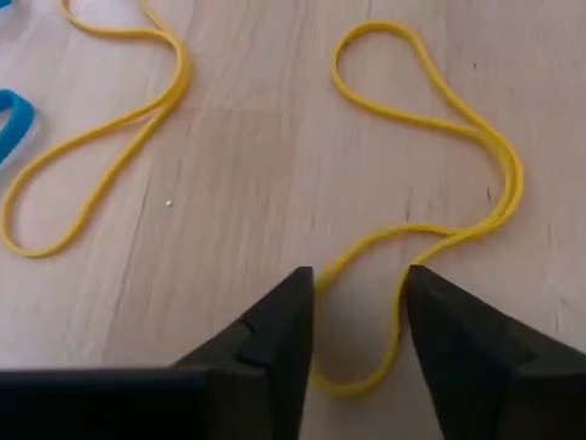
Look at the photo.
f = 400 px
Hey, which is nearer the camera, the spot at pixel 536,92 or the spot at pixel 187,375?
the spot at pixel 187,375
Distance from camera: which is greater, the spot at pixel 473,39 or the spot at pixel 552,252?
the spot at pixel 473,39
Please estimate how far the spot at pixel 552,252 lies from the spot at pixel 536,92.
0.051 metres
please estimate depth for the spot at pixel 78,226
0.126 metres
Now find how far the spot at pixel 187,375 is from the spot at pixel 78,226.
0.106 metres
How far does the spot at pixel 167,48 lie from the point of view of this shot?
0.143 metres
From the camera, how far is the spot at pixel 142,198?
0.127 metres
